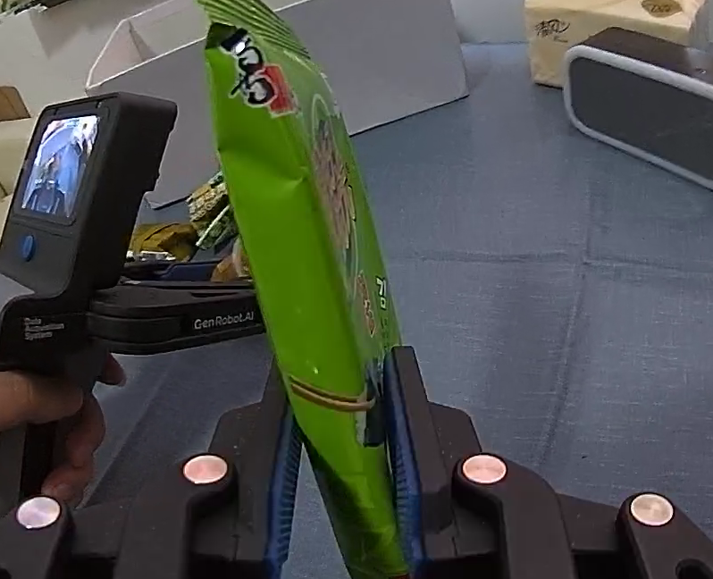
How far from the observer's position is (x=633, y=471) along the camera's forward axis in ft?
0.66

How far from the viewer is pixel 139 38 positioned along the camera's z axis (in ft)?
1.67

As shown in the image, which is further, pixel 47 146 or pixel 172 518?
pixel 47 146

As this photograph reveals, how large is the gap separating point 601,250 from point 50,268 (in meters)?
0.27

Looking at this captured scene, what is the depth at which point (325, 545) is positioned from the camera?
0.720ft

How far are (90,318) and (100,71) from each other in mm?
307

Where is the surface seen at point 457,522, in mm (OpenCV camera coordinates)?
(15, 35, 76)

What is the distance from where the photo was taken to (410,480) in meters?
0.08

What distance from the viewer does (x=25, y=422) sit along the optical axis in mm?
190

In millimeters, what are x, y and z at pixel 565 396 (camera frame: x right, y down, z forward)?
(95, 50, 236)

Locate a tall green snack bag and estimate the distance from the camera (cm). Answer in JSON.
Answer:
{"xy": [318, 249], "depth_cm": 8.5}

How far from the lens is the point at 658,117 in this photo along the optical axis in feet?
0.95

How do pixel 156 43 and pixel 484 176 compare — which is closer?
pixel 484 176

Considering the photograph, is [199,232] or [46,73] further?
[46,73]

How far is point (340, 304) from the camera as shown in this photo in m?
0.09

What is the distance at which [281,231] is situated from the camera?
0.08 m

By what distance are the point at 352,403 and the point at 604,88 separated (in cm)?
31.0

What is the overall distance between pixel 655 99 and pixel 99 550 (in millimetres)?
342
